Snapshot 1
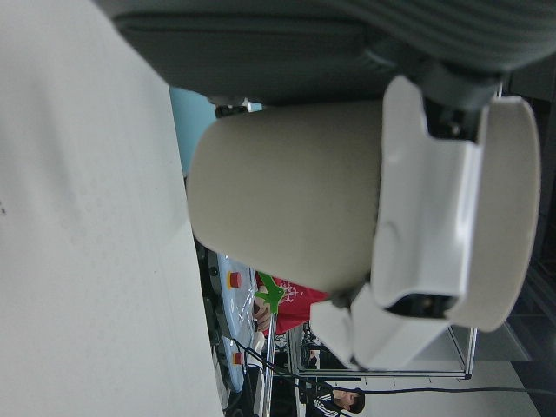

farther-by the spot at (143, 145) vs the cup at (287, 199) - 34.7cm
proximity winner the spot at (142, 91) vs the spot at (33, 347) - the spot at (33, 347)
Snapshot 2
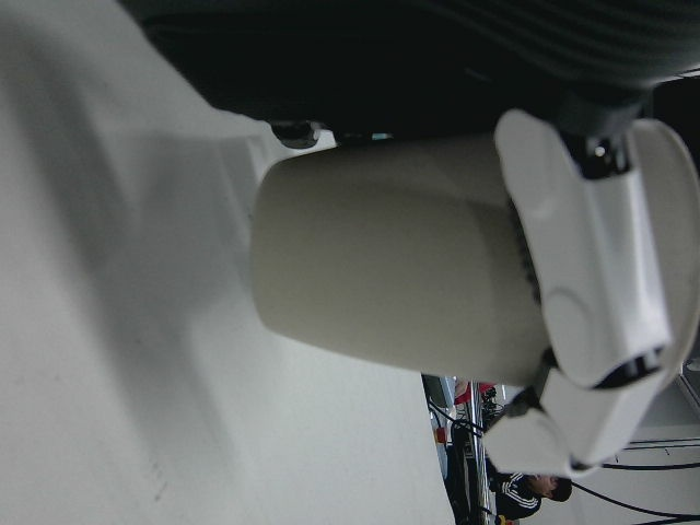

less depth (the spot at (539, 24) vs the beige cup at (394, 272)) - the spot at (539, 24)
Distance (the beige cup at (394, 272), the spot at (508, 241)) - 2.4cm
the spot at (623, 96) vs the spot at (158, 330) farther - the spot at (158, 330)
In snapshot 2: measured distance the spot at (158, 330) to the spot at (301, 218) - 7.0cm
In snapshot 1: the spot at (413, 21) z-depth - 6.0cm
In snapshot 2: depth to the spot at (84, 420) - 12.6cm
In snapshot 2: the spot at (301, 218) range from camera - 11.9cm
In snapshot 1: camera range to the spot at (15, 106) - 27.3cm
